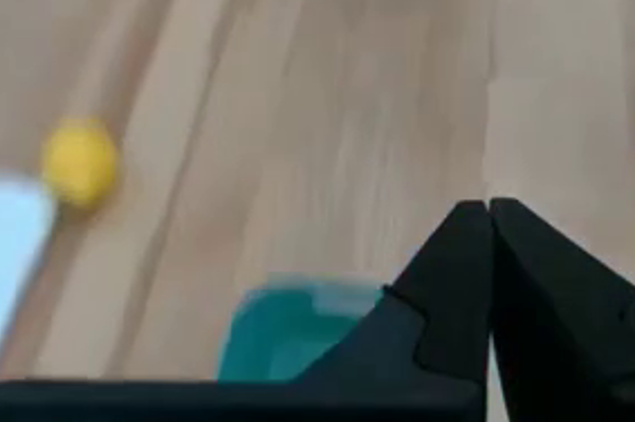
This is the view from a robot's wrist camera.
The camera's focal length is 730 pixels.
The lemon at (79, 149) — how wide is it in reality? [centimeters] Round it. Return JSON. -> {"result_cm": 5}
